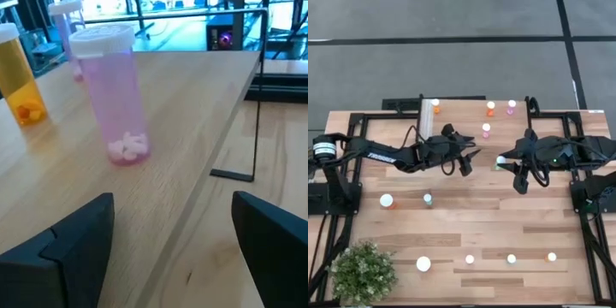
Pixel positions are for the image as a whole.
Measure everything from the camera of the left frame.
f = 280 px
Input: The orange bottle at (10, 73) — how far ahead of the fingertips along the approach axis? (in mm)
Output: Around 85mm.
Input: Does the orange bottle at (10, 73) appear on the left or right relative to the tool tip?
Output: Left.
